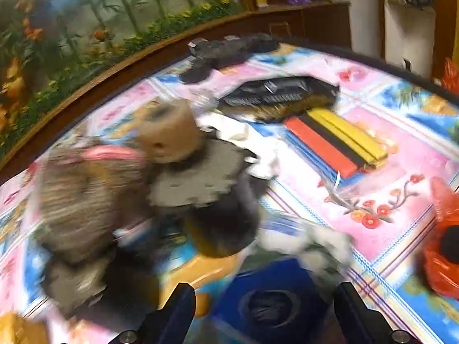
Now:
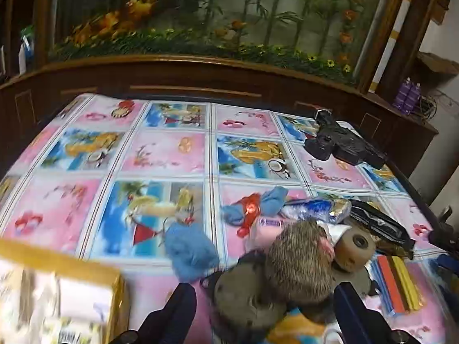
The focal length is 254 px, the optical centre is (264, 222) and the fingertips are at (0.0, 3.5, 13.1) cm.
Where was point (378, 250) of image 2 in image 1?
[284, 118]
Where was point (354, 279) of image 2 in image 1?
[211, 164]
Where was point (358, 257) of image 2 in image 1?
[159, 134]
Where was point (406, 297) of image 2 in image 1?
[356, 151]
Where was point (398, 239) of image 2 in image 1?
[304, 91]
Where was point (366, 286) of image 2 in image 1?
[234, 163]
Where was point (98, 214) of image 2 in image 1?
[22, 274]
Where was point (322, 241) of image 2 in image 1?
[93, 152]
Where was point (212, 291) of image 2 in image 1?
[47, 287]
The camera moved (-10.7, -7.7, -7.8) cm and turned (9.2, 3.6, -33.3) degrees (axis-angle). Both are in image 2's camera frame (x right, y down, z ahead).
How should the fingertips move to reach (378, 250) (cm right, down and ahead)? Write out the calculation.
In image 1: (284, 118)
Lens distortion: too large to triangulate
Depth ≈ 32.7 cm
Right of the camera ≈ 16.0 cm
Down from the camera ≈ 4.0 cm
Offset = (right, down, depth) - fingertips = (16.0, 4.0, 32.7) - (0.0, 3.5, 13.1) = (16.0, 0.5, 19.6) cm
If I closed now, would that point be between the fingertips? no
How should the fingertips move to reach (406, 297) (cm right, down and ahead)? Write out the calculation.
In image 1: (356, 151)
Lens distortion: too large to triangulate
Depth ≈ 26.7 cm
Right of the camera ≈ 17.6 cm
Down from the camera ≈ 9.3 cm
Offset = (right, down, depth) - fingertips = (17.6, 9.3, 26.7) - (0.0, 3.5, 13.1) = (17.6, 5.8, 13.6) cm
If I closed now, would that point be between the fingertips? no
